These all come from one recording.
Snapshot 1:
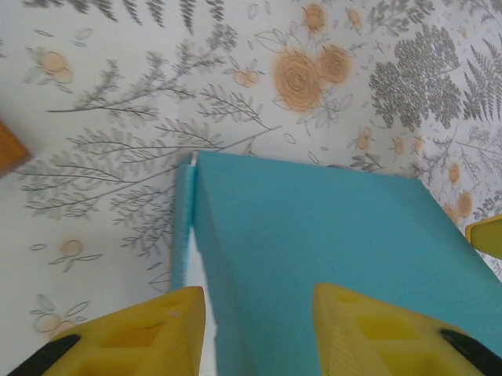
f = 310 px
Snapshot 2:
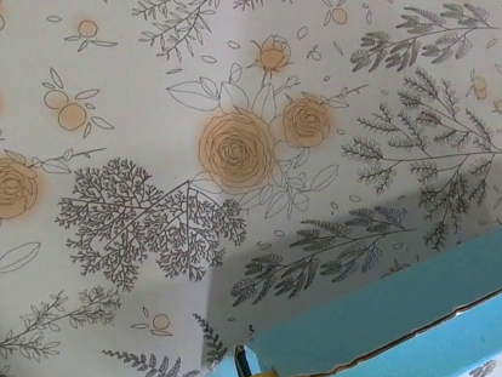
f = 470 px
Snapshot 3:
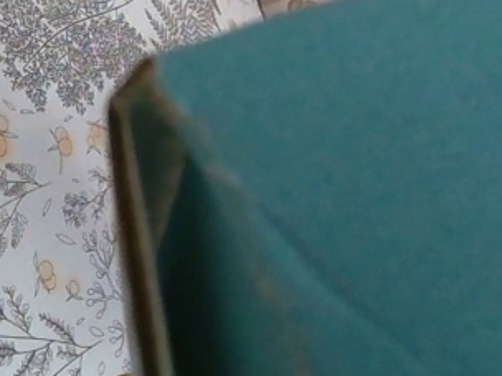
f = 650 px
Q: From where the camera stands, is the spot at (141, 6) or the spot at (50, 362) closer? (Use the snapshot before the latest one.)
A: the spot at (50, 362)
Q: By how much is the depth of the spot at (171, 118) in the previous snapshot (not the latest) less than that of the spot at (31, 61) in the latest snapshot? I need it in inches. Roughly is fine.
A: 3 in
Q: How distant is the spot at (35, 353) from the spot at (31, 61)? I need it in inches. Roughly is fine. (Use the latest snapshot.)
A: 5 in
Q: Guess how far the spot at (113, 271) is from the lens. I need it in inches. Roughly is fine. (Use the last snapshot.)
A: 13 in
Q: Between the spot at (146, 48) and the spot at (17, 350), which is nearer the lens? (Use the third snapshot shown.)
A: the spot at (17, 350)
